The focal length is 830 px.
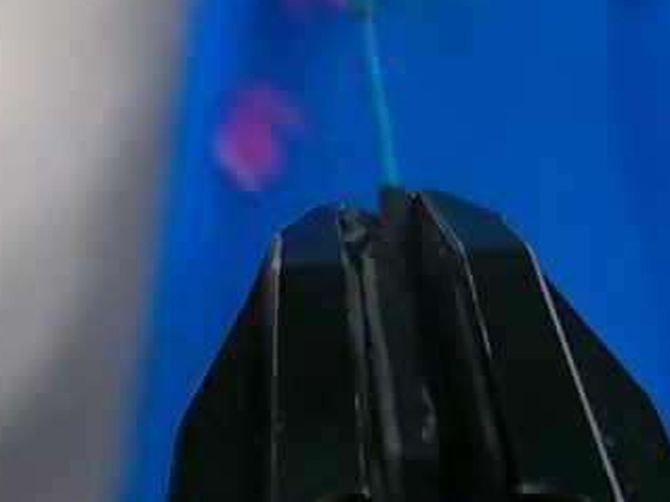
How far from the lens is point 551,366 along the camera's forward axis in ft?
0.21

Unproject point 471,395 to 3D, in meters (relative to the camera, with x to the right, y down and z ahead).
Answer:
(0.010, 0.011, 0.065)

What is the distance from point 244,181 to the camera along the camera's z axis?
0.23 m

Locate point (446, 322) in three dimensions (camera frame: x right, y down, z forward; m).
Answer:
(0.010, 0.006, 0.072)

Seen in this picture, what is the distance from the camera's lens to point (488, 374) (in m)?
0.06

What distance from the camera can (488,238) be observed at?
0.08 m

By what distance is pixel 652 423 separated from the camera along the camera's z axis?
64 millimetres

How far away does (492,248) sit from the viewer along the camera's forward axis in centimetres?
7.4

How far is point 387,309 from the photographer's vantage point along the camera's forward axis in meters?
0.07

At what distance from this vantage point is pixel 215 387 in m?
0.07

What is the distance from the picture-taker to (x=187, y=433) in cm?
6.4

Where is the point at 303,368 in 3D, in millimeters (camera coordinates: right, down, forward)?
(-2, 9, 64)
